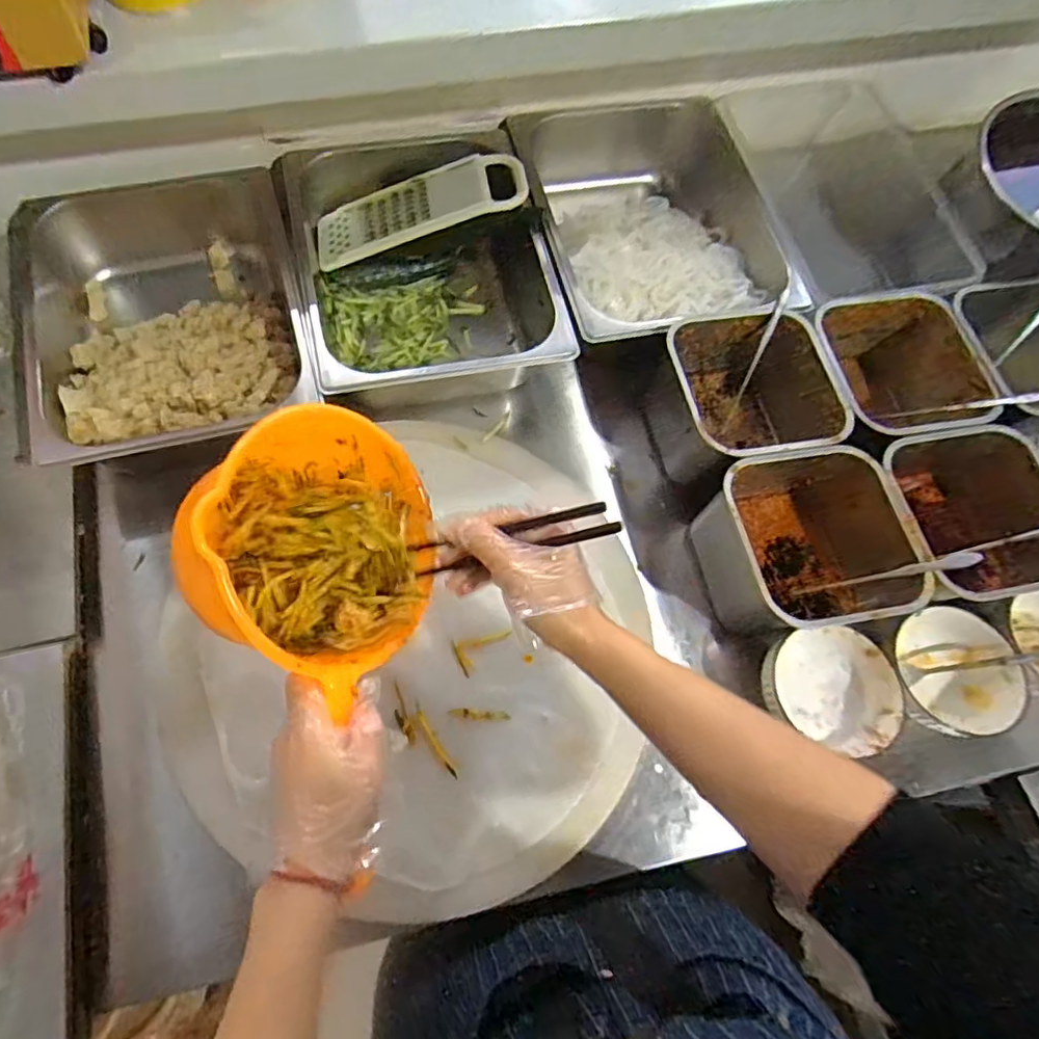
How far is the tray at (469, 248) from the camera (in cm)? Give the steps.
Endpoints: (402, 141), (453, 399)
Actual span ≈ 30.1 cm
Span in pixels = √((453 - 402)² + (399 - 141)²) = 263 px
Focal length ≈ 620 px
Depth = focal length · actual span / span in pixels = 620 · 30.1 / 263 = 71.0 cm
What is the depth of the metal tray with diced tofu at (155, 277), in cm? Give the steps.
Endpoints: (11, 346), (297, 303)
Actual span ≈ 31.4 cm
Span in pixels = √((297 - 11)² + (346 - 303)²) = 289 px
Depth = focal length · actual span / span in pixels = 620 · 31.4 / 289 = 67.4 cm
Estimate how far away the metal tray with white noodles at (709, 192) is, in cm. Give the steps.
Endpoints: (585, 108), (665, 332)
Actual span ≈ 28.3 cm
Span in pixels = √((665 - 585)² + (332 - 108)²) = 238 px
Depth = focal length · actual span / span in pixels = 620 · 28.3 / 238 = 73.7 cm
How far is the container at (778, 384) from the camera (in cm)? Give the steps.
Endpoints: (680, 387), (842, 387)
Actual span ≈ 16.8 cm
Span in pixels = 842 - 680 = 162 px
Depth = focal length · actual span / span in pixels = 620 · 16.8 / 162 = 64.3 cm
